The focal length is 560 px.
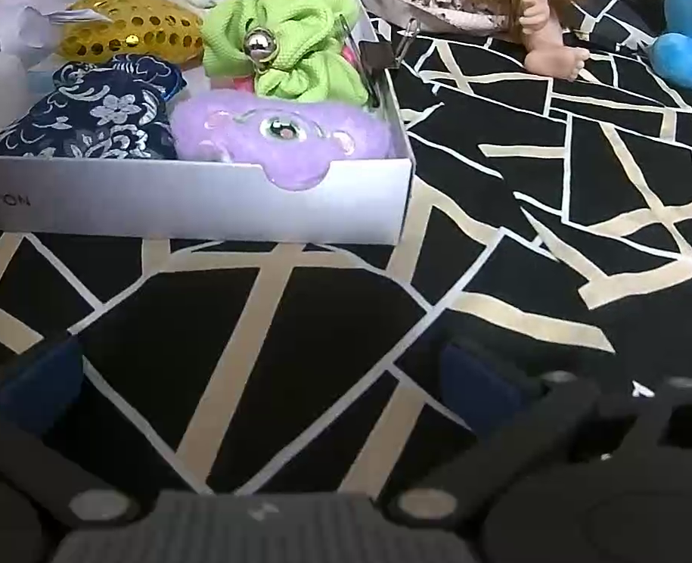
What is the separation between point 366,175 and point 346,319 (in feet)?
0.14

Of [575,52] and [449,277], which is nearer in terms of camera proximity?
[449,277]

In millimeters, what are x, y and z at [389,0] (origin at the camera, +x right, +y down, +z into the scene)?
(36, -195, 360)

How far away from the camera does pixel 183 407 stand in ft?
0.46

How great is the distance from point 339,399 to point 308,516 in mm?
90

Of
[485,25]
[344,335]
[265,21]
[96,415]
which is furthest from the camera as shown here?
[485,25]

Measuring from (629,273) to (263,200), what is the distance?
13.7cm

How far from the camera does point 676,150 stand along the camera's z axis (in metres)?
0.27

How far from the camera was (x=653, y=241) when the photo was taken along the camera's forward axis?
20.9cm

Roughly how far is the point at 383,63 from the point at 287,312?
0.415ft

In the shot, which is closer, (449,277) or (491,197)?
(449,277)

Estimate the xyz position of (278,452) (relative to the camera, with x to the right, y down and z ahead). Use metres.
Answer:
(-0.016, 0.043, 0.134)

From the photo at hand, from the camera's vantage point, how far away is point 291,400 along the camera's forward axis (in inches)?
5.72

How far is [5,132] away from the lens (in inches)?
6.74

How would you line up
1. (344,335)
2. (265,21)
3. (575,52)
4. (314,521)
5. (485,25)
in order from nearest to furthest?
(314,521), (344,335), (265,21), (575,52), (485,25)

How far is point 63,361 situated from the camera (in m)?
0.11

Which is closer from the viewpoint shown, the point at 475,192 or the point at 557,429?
the point at 557,429

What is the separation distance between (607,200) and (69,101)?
22.5cm

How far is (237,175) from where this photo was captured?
0.17 metres

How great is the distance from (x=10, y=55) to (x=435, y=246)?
0.18 m

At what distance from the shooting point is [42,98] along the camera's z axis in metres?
0.19

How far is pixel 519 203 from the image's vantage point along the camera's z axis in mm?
219

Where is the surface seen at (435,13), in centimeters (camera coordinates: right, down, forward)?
(6.5, -17.6, 34.5)
